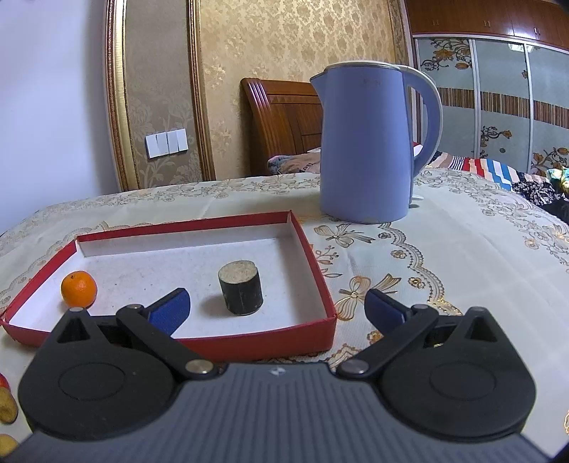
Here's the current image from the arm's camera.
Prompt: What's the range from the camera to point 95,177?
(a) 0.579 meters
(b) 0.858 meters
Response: b

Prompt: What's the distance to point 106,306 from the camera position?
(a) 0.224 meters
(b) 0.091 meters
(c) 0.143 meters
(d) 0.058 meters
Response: a

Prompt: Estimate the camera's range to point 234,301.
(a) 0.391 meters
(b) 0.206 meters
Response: b

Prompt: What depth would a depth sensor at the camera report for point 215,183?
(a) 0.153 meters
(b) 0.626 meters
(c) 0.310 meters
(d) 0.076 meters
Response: b

